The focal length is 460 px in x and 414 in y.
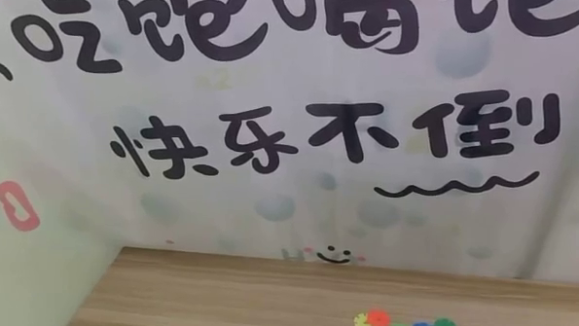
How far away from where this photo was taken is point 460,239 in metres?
0.663

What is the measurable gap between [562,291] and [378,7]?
1.832 feet

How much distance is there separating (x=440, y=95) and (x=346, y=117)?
11.1cm

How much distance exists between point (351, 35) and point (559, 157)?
29.6 cm

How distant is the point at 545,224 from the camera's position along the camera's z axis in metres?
0.629

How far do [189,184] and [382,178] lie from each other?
0.894ft

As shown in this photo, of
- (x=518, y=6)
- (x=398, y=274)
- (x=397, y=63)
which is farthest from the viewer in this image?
(x=398, y=274)

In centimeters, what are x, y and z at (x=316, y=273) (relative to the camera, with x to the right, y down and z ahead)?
(4.4, 19.6, 75.2)

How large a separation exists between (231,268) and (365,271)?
21.9 centimetres

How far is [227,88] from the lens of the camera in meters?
0.539

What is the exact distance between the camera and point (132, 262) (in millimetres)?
811

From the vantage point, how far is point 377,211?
2.141ft

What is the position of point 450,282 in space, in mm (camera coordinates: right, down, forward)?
(252, 205, 721)

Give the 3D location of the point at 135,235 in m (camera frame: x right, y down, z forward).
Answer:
(-0.251, 0.130, 0.782)

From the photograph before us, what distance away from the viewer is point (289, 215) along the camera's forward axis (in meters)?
0.701

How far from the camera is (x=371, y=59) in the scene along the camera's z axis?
488 mm

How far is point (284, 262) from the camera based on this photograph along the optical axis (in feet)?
2.557

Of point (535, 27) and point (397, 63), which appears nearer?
point (535, 27)

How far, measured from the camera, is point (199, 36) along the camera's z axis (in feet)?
1.622

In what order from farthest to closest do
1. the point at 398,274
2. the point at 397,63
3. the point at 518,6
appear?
the point at 398,274
the point at 397,63
the point at 518,6

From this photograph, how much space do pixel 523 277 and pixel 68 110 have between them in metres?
0.702
